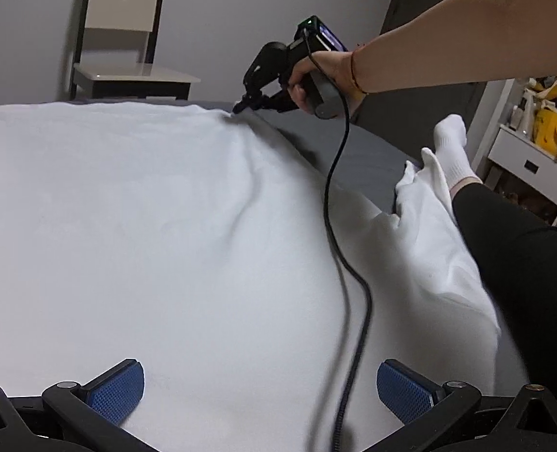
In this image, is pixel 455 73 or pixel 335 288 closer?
pixel 335 288

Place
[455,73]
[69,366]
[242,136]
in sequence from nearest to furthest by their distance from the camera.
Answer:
1. [69,366]
2. [455,73]
3. [242,136]

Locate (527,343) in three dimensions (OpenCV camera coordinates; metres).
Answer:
(0.244, 0.103, 0.276)

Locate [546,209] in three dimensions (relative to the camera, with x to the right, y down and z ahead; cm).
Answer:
(129.2, -13.5, 139.9)

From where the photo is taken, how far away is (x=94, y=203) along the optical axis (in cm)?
25.3

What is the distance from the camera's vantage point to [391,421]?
0.532 feet

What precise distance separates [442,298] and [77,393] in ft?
0.882

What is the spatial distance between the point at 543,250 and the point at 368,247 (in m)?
0.206

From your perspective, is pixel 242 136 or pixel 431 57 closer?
pixel 431 57

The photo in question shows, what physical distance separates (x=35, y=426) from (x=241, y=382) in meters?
0.104

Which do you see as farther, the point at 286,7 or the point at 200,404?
the point at 286,7

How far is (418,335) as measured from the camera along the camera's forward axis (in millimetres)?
225

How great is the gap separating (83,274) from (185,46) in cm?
174.8

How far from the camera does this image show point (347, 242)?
0.990 ft

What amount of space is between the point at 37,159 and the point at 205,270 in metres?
0.217

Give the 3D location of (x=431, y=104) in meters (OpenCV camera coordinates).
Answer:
(0.963, -0.794, 2.062)

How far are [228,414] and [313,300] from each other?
105 mm

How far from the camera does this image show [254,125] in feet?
1.784

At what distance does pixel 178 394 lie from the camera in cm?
14.3

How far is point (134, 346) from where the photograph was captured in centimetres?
15.8

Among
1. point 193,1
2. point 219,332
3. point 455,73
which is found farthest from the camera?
point 193,1

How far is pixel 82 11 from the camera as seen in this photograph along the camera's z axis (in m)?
1.129

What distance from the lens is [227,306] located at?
0.665 ft
